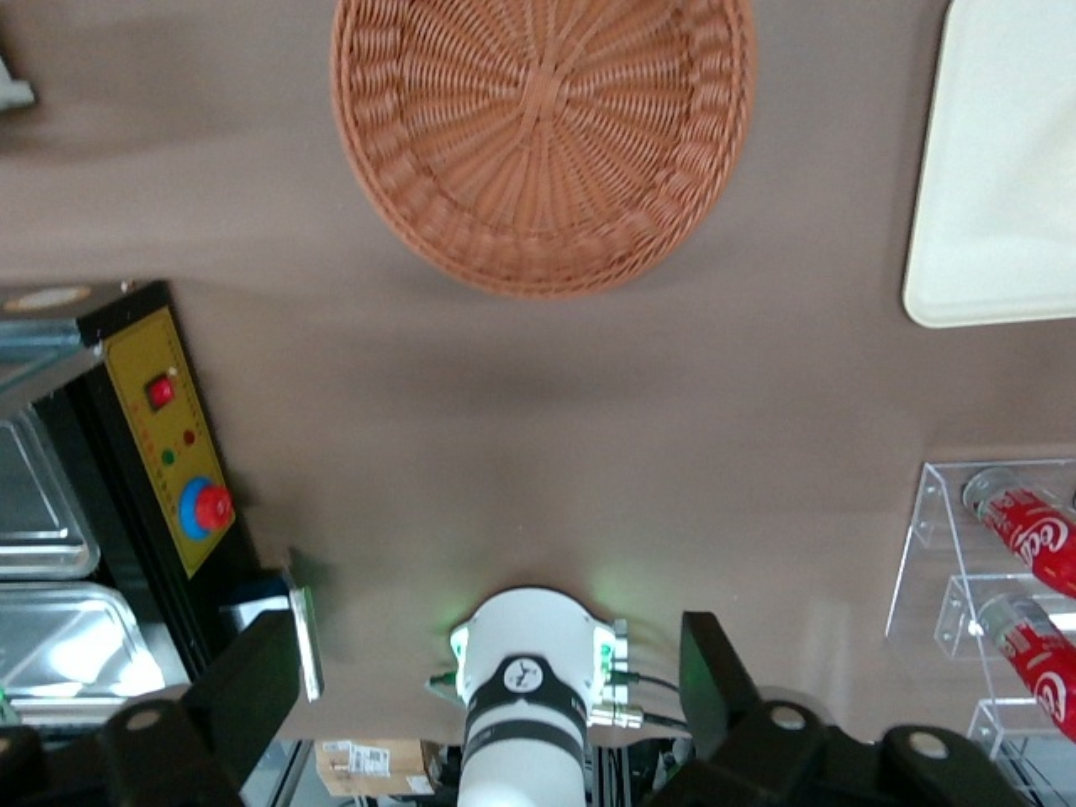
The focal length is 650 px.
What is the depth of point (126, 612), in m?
0.61
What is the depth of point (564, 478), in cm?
66.0
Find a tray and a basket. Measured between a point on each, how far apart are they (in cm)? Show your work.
Tray: pixel (1009, 185), depth ~ 51.2 cm
Basket: pixel (542, 135), depth ~ 50.2 cm
Gap across the image ~ 37.1 cm
Depth gap = 51.2 - 50.2 = 1.0 cm
Straight-line distance = sqrt(gap across the image**2 + depth gap**2) = sqrt(37.1**2 + 1.0**2) = 37.1 cm
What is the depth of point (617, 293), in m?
0.57
